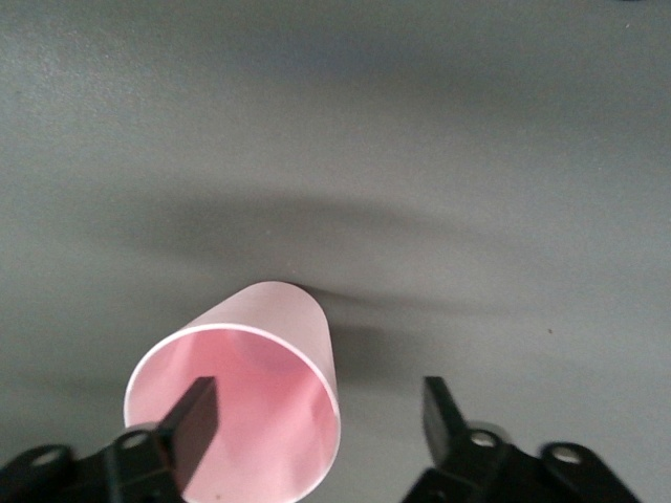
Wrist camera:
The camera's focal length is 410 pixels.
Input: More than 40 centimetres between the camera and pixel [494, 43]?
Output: no
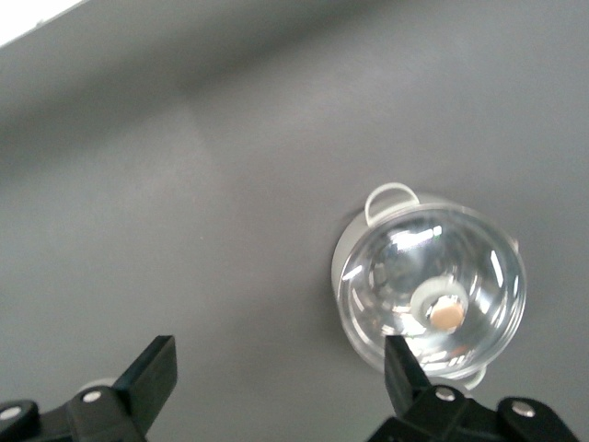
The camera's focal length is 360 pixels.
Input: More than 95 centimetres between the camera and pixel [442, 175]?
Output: no
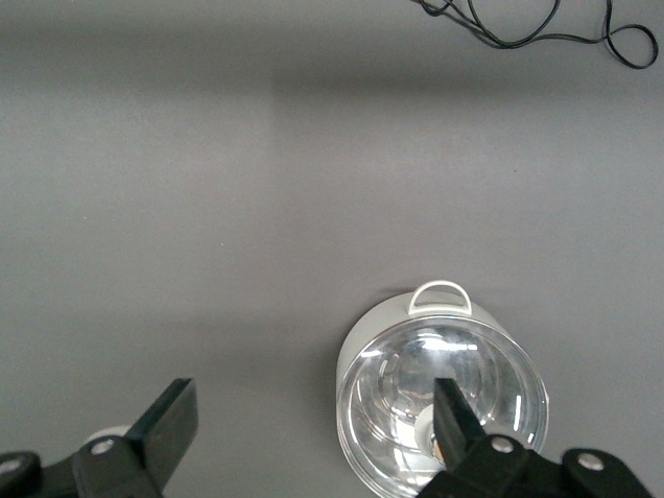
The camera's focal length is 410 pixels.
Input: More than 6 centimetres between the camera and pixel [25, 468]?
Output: yes
